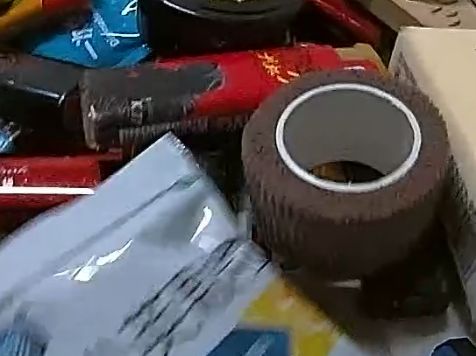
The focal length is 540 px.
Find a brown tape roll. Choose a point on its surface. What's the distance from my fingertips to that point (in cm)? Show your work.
Where the fingertips would meet: at (205, 337), depth ≈ 12.9 cm
Brown tape roll: at (349, 157), depth ≈ 11.8 cm
Forward = object depth - fingertip depth = 11.8 - 12.9 = -1.1 cm
Right of the fingertips ≈ 3.2 cm
Down from the fingertips ≈ -4.3 cm
Distance = √(forward² + right² + down²) = √((-1.1)² + 3.2² + (-4.3)²) = 5.5 cm
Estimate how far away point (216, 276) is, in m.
0.100
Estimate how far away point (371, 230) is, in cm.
9.6
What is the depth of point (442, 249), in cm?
11.3
